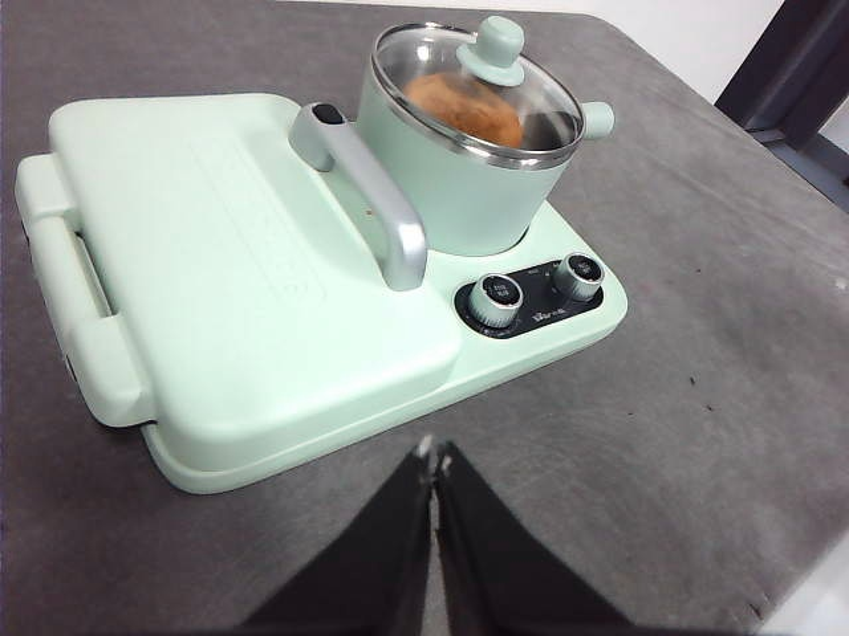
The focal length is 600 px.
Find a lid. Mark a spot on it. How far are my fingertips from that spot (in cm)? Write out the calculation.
Where the fingertips would meet: pixel (439, 463), depth: about 12.3 cm
Lid: pixel (467, 86), depth: about 41.9 cm
Forward = object depth - fingertip depth = 41.9 - 12.3 = 29.6 cm
Right of the fingertips: about 2.2 cm
Down from the fingertips: about -19.1 cm
Total distance = sqrt(forward^2 + right^2 + down^2) = sqrt(29.6^2 + 2.2^2 + (-19.1)^2) = 35.3 cm
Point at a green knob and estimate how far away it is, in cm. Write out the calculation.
Location: (491, 58)
Edges: (458, 51), (520, 51)
Size in the image = 520 - 458 = 62 px
Real size: about 4.3 cm
Depth = focal length * real size / size in the image = 600 * 4.3 / 62 = 41.6 cm
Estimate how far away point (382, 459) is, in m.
0.38
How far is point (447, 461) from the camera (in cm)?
11.1
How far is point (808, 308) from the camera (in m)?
0.65
